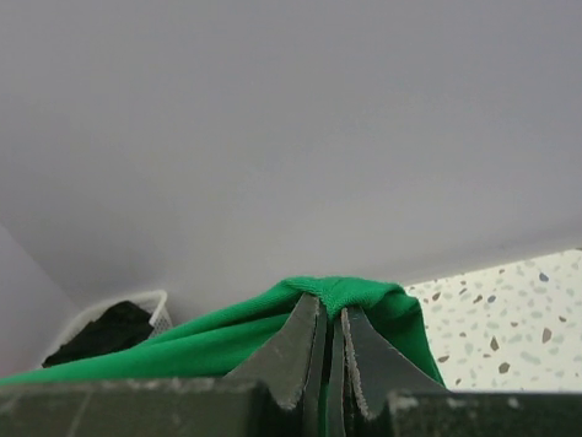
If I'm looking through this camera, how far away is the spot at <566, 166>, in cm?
71.4
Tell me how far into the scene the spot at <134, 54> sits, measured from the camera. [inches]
29.2
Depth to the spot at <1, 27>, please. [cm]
75.5
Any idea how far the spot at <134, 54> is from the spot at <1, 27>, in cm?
19.8
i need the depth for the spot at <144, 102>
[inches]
31.0
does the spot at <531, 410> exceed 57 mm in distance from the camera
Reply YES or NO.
NO
